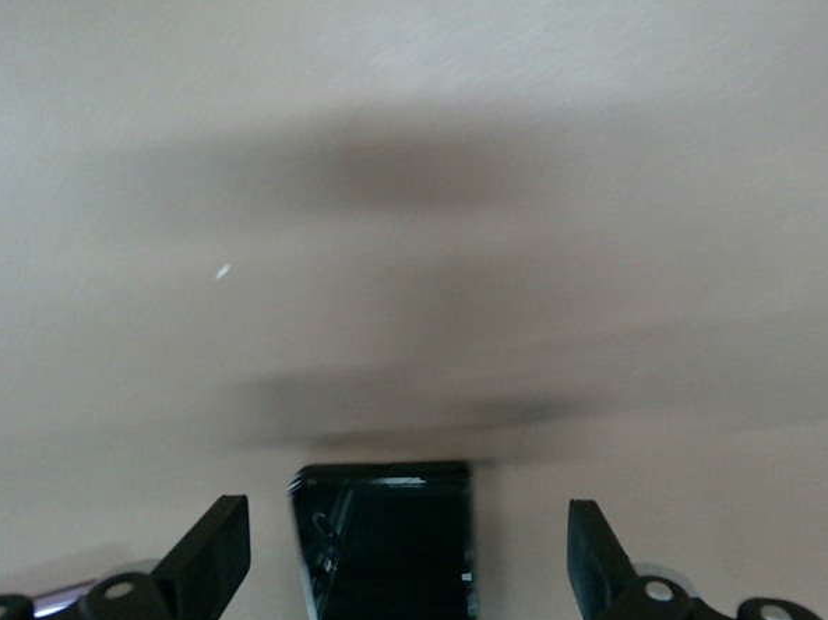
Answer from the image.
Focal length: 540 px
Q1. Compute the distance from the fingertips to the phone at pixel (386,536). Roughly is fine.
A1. 6 cm

